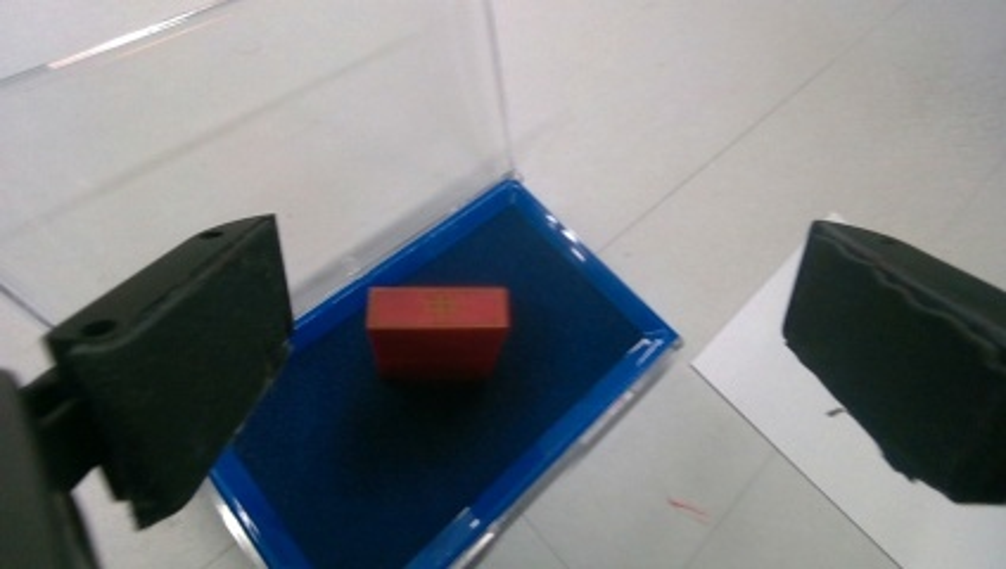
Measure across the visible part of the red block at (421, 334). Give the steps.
Actual size ≈ 3.4 cm
Edge pixels: (368, 334), (508, 334)
Apparent size = 508 - 368 = 140 px
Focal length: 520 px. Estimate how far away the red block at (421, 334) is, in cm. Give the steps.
Depth = focal length * actual size / apparent size = 520 * 3.4 / 140 = 12.6 cm
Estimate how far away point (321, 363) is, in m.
0.154
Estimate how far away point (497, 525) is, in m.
0.141
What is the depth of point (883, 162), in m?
0.242
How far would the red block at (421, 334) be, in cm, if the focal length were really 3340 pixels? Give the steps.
Depth = focal length * actual size / apparent size = 3340 * 3.4 / 140 = 81.1 cm
